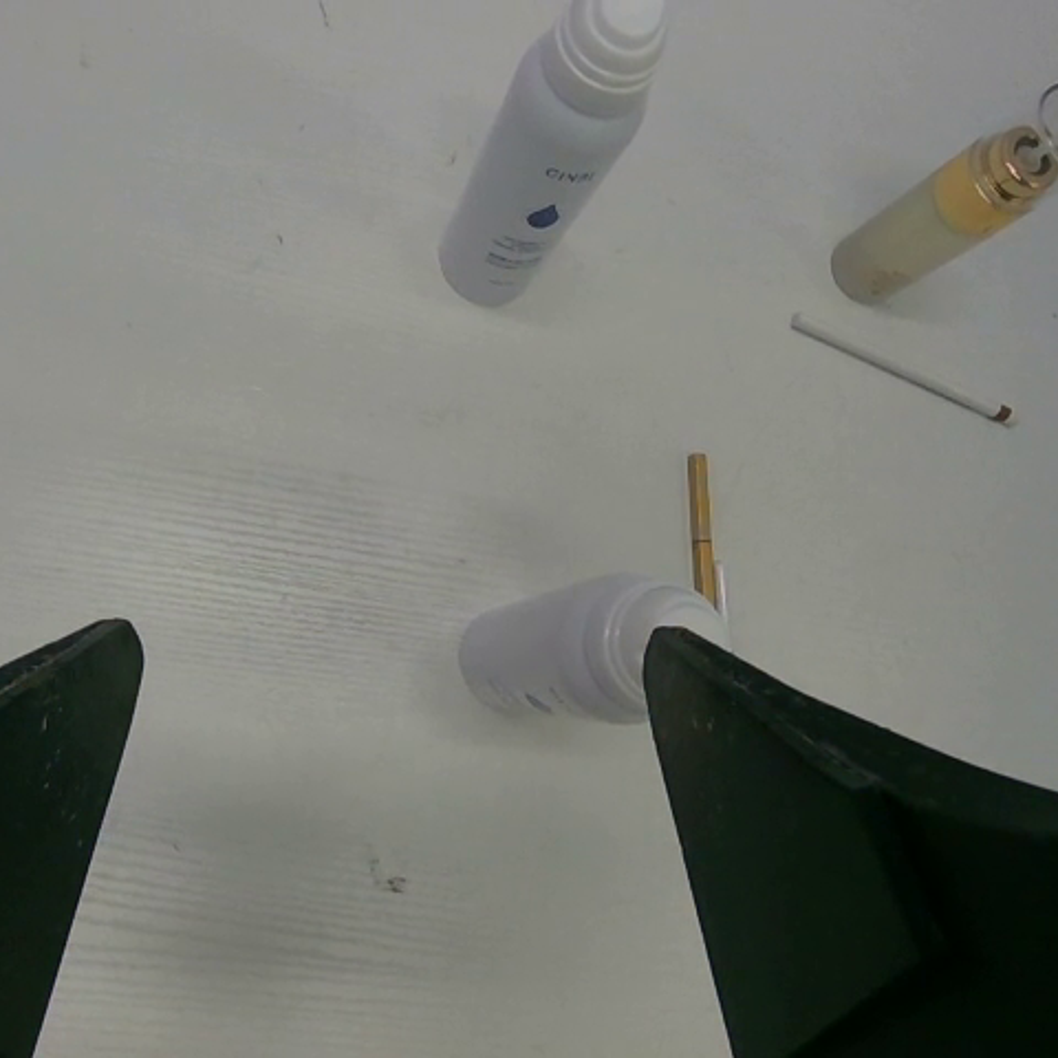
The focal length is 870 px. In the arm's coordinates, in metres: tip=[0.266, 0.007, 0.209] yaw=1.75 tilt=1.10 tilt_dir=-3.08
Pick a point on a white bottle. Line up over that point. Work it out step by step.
White bottle: pixel (565, 651)
Going straight down, the gripper lands at: (305, 684)
Offset right in the picture ~ 0.061 m
Offset up in the picture ~ 0.005 m
Picture right, in the arm's axes = (cos(yaw), sin(yaw)) = (cos(1.75), sin(1.75)) = (-0.178, 0.984)
Picture up, in the arm's axes = (-sin(yaw), cos(yaw)) = (-0.984, -0.178)
Move = offset right * picture right + offset up * picture up = 0.061 * (-0.178, 0.984) + 0.005 * (-0.984, -0.178) = (-0.016, 0.059) m
Goal = tip + move = (0.266, 0.007) + (-0.016, 0.059) = (0.250, 0.066) m
Length of the move = sqrt((-0.016)**2 + 0.059**2) = 0.061 m
Lined up already (within 0.02 m)? 0.061 >= 0.02, so no
